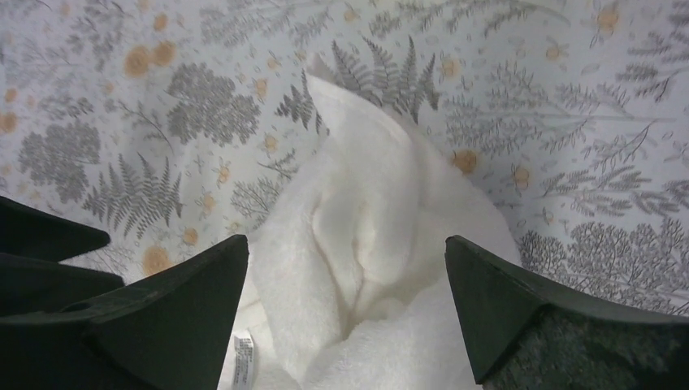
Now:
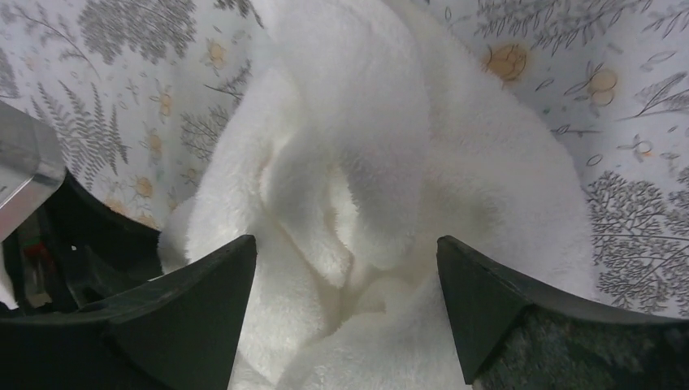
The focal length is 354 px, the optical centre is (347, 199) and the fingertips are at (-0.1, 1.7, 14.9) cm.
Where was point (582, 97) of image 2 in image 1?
[510, 184]
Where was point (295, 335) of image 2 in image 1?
[319, 335]
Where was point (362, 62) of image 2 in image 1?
[384, 151]
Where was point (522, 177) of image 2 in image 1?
[476, 229]
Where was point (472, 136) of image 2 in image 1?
[444, 203]
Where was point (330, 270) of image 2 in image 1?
[349, 283]
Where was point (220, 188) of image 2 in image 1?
[286, 220]
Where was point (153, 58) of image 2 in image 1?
[221, 143]
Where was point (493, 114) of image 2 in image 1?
[457, 191]
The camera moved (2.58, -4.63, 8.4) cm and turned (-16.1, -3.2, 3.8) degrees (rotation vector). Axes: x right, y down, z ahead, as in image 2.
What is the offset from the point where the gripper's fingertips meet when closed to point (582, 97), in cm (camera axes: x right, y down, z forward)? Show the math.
Match in image 1: (510, 184)
Lens distortion: small
Corrected for the turn = (510, 184) rotated by (16.1, 3.2, -3.8) degrees = (540, 66)
Shift in x = 540 - 582 = -42 px
Pixels from centre = 540 - 347 = 193 px
Depth = (focal length × move right - pixels from centre × move ahead) / shift = (354 × 2.58 - 193 × 8.4) / (-42) = (913.32 - 1621.2) / (-42) = -707.88 / (-42) = 16.9 cm
Right of the camera ≈ 11.4 cm
Down from the camera ≈ -4.9 cm
Offset = (right, down, depth) - fingertips = (11.4, -4.9, 16.9) - (-0.1, 1.7, 14.9) = (11.5, -6.6, 2.0) cm
Is that point where the fingertips would close? no
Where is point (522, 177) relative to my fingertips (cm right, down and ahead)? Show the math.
Match in image 1: (476, 229)
Lens distortion: small
Corrected for the turn = (476, 229) rotated by (16.1, 3.2, -3.8) degrees = (500, 118)
Shift in y = 118 - 177 = -59 px
Pixels from centre = 118 - 199 = -81 px
Depth = (focal length × move down - pixels from centre × move ahead) / shift = (354 × (-4.63) - (-81) × 8.4) / (-59) = (-1639.02 - (-680.4)) / (-59) = -958.62 / (-59) = 16.2 cm
Right of the camera = (x - centre x) × depth / focal length = (522 - 347) × 16.2 / 354 = 8.0 cm
Down from the camera = (y - centre y) × depth / focal length = (177 - 199) × 16.2 / 354 = -1.0 cm
Offset = (right, down, depth) - fingertips = (8.0, -1.0, 16.2) - (-0.1, 1.7, 14.9) = (8.1, -2.7, 1.3) cm
Is that point where the fingertips would close? no
